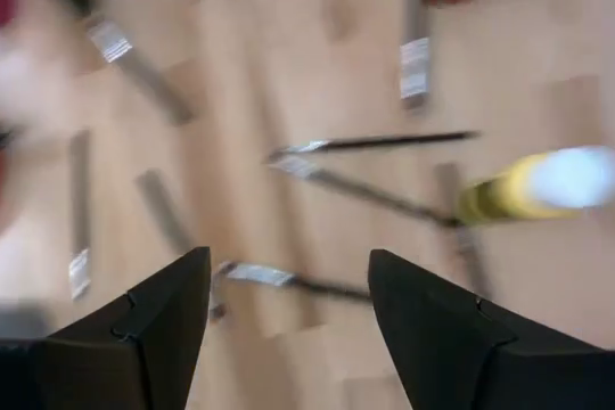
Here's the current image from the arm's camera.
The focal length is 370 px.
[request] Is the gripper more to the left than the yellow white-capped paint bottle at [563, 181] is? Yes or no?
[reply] yes
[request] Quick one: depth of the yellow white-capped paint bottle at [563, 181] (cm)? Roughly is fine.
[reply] 16
